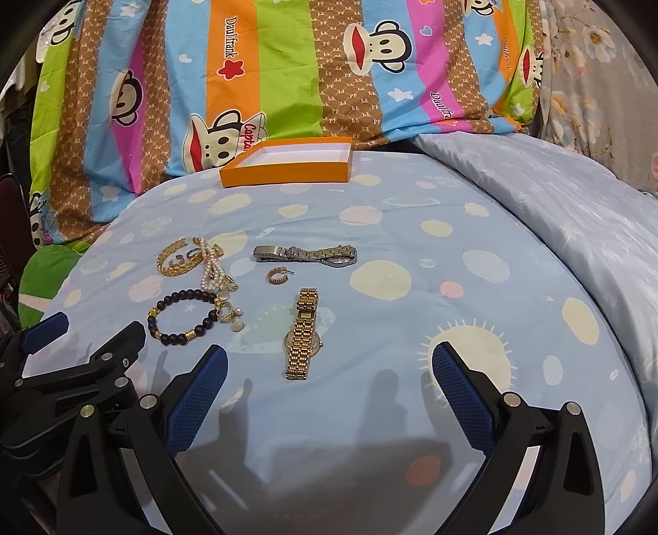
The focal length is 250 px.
I'd like the distance from the camera to the spot at pixel (x=353, y=82). Answer: 50.3 cm.
Is the spot at pixel (x=309, y=113) at less than 100 cm from the camera? Answer: Yes.
How far do you reckon the spot at pixel (x=353, y=82) is from the spot at pixel (x=324, y=317)? Answer: 61.6 cm.
From where the camera sits, does the spot at pixel (x=235, y=393) lie nearer than the spot at pixel (x=324, y=317)? Answer: Yes.
From this vantage point, how far off is the spot at pixel (x=415, y=158)? Answer: 45.8 cm.
Kindly provide the distance between the spot at pixel (x=415, y=158) and the spot at pixel (x=309, y=113). Answer: 26.8 cm.
Where along the depth axis is the spot at pixel (x=290, y=486), counting from the camera? Answer: 9.5 cm.
The spot at pixel (x=535, y=335) is how far from the spot at pixel (x=235, y=393)? Answer: 21.5 cm.
